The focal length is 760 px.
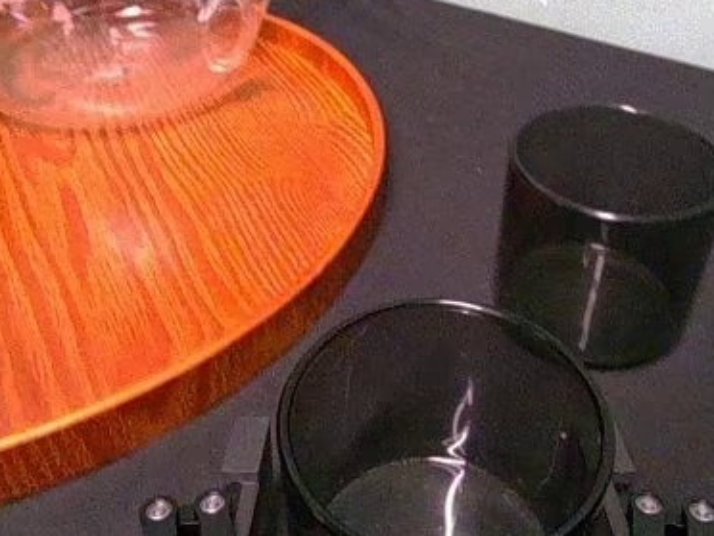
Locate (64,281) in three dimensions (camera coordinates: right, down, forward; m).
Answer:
(-0.101, 0.004, 0.267)

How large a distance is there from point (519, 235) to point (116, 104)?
192 mm

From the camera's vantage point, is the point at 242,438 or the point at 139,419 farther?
the point at 139,419

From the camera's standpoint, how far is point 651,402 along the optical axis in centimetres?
22.4

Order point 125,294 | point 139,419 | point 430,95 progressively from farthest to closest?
1. point 430,95
2. point 125,294
3. point 139,419

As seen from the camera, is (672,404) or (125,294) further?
(125,294)

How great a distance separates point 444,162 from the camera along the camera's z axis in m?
0.33

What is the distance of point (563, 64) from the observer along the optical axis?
0.40m

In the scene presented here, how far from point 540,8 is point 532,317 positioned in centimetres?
28.3

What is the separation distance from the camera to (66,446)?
7.97 inches

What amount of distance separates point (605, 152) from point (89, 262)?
186mm

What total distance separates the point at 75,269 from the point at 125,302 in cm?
2.7

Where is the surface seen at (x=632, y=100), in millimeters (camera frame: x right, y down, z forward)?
(140, -85, 372)

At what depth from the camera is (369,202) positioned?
28.0 centimetres

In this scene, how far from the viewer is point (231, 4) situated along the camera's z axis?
316mm

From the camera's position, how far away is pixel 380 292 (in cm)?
26.5

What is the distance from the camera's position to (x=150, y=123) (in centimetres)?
34.9

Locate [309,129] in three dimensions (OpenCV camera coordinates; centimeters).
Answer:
(-2.1, -6.4, 34.5)

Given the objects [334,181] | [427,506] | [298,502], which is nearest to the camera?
[298,502]

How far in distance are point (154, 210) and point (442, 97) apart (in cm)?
15.8

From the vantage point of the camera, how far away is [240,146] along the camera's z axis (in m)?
0.33

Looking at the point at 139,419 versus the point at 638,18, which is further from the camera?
the point at 638,18

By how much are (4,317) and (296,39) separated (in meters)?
0.22
